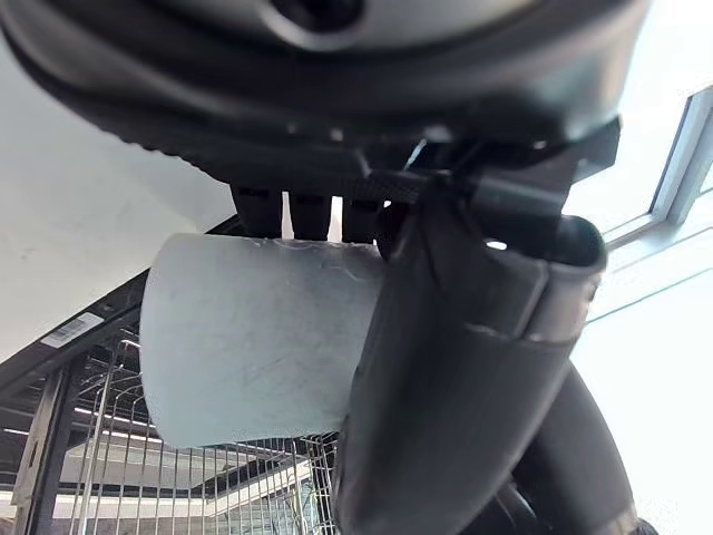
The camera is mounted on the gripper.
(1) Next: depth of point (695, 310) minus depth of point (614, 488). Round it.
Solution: 72 centimetres.
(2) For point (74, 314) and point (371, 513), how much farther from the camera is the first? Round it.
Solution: 21 centimetres.
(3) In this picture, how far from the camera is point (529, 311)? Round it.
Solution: 5 centimetres.
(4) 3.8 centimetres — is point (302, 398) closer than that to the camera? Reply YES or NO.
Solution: NO.
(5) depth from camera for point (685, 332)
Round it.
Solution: 81 centimetres.
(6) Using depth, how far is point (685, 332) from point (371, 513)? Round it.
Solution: 106 centimetres.
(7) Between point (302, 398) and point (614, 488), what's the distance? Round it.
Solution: 8 centimetres.
